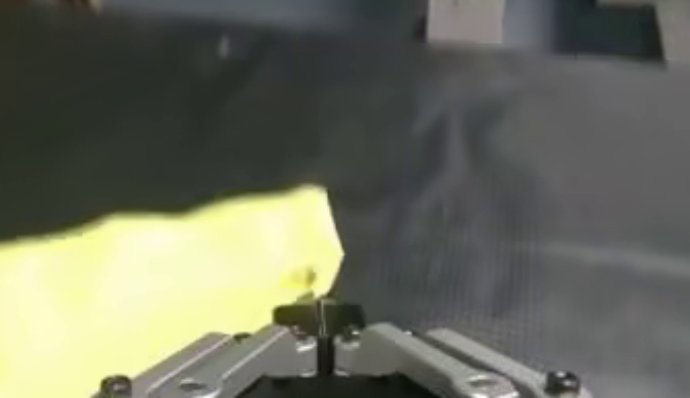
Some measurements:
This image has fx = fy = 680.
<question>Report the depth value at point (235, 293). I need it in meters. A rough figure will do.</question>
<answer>~0.26 meters</answer>
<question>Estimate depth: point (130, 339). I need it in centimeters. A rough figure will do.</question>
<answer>~26 centimeters</answer>
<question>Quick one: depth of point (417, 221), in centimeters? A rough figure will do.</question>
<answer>~28 centimeters</answer>
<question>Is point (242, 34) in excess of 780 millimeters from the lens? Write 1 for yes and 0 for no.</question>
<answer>0</answer>
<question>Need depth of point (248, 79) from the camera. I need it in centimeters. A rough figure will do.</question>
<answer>~35 centimeters</answer>
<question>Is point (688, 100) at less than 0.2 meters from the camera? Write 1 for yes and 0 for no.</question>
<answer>0</answer>
